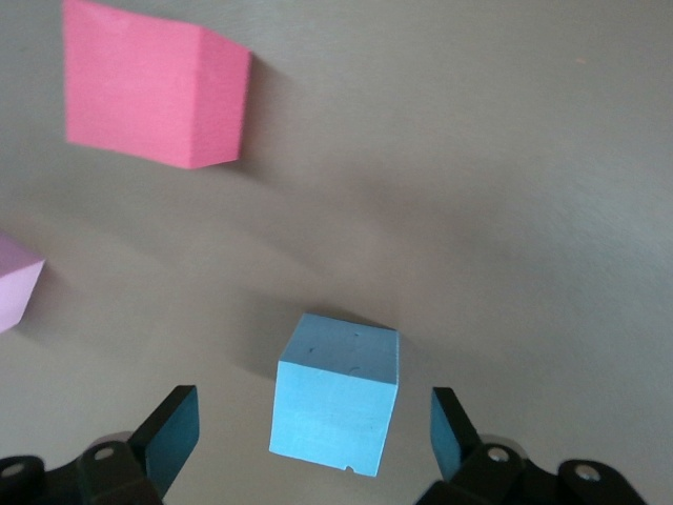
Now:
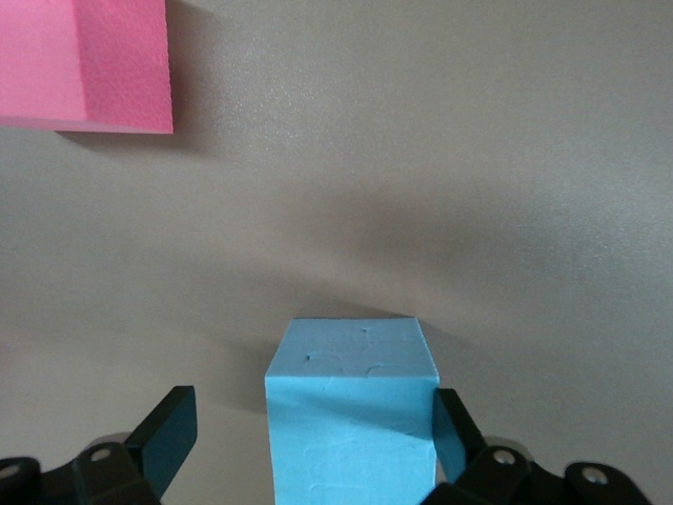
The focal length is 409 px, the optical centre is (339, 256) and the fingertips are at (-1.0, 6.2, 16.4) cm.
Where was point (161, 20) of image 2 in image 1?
[243, 76]
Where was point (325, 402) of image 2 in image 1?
[317, 388]
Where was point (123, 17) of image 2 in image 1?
[222, 84]
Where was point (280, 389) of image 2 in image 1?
[287, 373]
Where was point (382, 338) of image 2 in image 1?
[367, 344]
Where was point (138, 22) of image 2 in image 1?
[229, 84]
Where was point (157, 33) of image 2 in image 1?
[239, 86]
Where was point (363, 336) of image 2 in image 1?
[354, 339]
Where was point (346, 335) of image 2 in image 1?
[342, 336]
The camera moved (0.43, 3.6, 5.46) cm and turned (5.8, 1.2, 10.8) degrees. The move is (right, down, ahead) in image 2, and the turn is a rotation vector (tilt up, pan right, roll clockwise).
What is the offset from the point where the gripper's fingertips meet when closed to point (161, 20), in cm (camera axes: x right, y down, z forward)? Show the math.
Match in image 1: (243, 76)
Lens distortion: small
Corrected for the turn = (243, 76) rotated by (-5.8, -1.2, -10.8) degrees = (210, 143)
Disparity in y = 143 - 20 = 123 px
Pixels from centre = 143 - 256 = -113 px
Depth = (focal length × move down - pixels from centre × move ahead) / disparity = (409 × 3.6 - (-113) × 5.46) / 123 = (1472.4 - (-616.98)) / 123 = 2089.38 / 123 = 17.0 cm
Right of the camera = (x - centre x) × depth / focal length = (161 - 339) × 17.0 / 409 = -7.4 cm
Down from the camera = (y - centre y) × depth / focal length = (20 - 256) × 17.0 / 409 = -9.8 cm
From the fingertips = (right, down, depth) - fingertips = (-7.4, -9.8, 17.0) - (-1.0, 6.2, 16.4) = (-6.4, -16.0, 0.6) cm
Is that point where the fingertips would close? no
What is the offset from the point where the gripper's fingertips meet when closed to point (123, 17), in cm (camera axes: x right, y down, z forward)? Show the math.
Match in image 1: (222, 84)
Lens distortion: small
Corrected for the turn = (222, 84) rotated by (-5.8, -1.2, -10.8) degrees = (191, 154)
Disparity in y = 154 - 17 = 137 px
Pixels from centre = 154 - 256 = -102 px
Depth = (focal length × move down - pixels from centre × move ahead) / disparity = (409 × 3.6 - (-102) × 5.46) / 137 = (1472.4 - (-556.92)) / 137 = 2029.32 / 137 = 14.8 cm
Right of the camera ≈ -7.9 cm
Down from the camera ≈ -8.8 cm
From the fingertips = (right, down, depth) - fingertips = (-7.9, -8.8, 14.8) - (-1.0, 6.2, 16.4) = (-6.9, -15.0, -1.6) cm
Is that point where the fingertips would close? no
